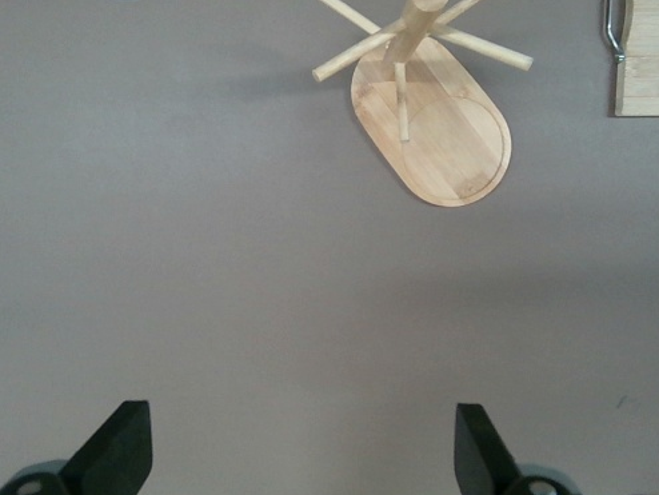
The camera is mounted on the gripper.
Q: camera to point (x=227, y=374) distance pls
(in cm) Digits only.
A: 67.0
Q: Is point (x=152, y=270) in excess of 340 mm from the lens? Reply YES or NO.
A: YES
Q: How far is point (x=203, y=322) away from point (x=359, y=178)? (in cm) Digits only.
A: 26.8
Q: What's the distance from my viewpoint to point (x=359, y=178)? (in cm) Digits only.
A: 62.7
